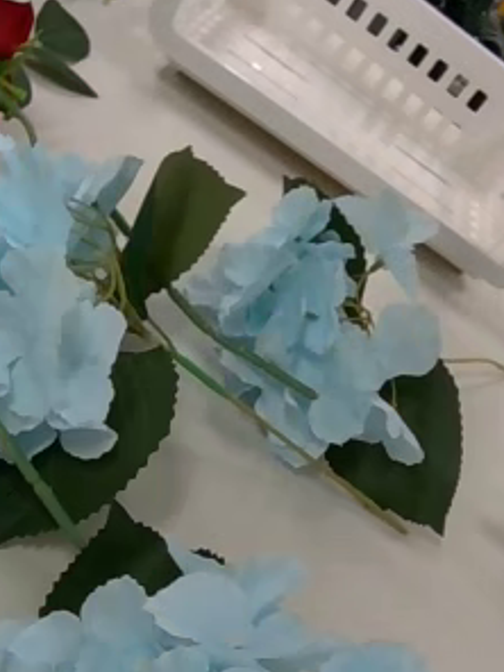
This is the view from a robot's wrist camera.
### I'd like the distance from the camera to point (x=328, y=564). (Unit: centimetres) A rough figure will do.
43 cm

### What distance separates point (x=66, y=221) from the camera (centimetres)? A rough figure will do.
36 cm

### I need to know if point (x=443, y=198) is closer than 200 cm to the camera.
yes

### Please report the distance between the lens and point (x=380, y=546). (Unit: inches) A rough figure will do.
18 in

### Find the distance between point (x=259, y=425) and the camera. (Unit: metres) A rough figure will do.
0.47 m

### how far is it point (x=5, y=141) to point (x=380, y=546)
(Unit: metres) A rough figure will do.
0.27 m

